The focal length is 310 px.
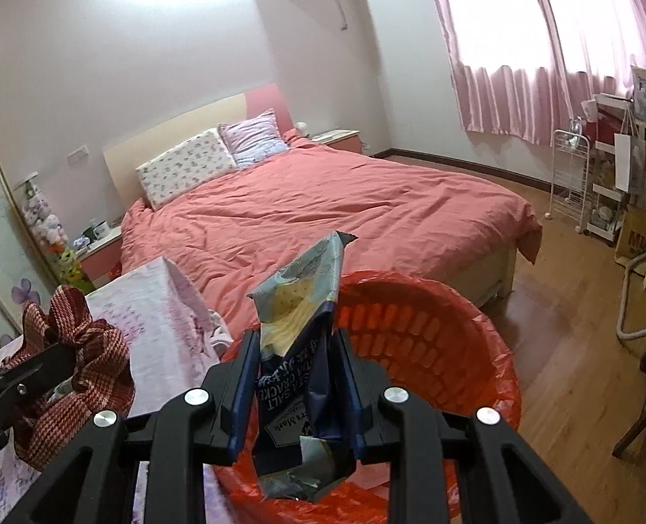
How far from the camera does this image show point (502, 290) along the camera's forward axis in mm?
1151

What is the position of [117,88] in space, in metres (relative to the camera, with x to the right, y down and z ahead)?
(-1.483, -1.294, 1.633)

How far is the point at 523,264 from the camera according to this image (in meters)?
1.309

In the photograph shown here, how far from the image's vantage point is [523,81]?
149.4 cm

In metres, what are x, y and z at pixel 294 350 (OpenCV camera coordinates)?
(-0.009, 0.029, 0.099)

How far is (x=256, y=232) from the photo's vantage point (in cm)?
113.1

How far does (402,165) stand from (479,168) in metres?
1.358

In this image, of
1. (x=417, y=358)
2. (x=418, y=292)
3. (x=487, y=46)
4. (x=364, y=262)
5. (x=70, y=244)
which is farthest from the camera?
(x=70, y=244)

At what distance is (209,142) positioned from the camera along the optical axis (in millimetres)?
1984

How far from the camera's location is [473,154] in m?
2.296

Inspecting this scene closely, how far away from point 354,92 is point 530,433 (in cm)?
293.1

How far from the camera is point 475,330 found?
0.817ft

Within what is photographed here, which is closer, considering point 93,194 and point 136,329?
point 136,329

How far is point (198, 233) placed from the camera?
4.255 feet

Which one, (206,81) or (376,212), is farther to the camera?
(206,81)

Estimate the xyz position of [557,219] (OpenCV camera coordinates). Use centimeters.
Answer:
(147.7, -26.3, 151.6)

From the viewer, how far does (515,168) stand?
2.002m

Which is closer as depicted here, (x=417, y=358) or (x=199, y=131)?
(x=417, y=358)

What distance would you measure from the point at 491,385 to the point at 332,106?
9.299 feet

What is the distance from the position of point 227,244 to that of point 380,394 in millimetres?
1088

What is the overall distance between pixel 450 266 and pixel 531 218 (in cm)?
46.9

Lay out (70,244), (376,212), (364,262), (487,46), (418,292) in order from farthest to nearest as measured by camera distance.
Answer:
(70,244)
(487,46)
(376,212)
(364,262)
(418,292)

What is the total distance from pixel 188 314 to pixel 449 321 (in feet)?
1.305
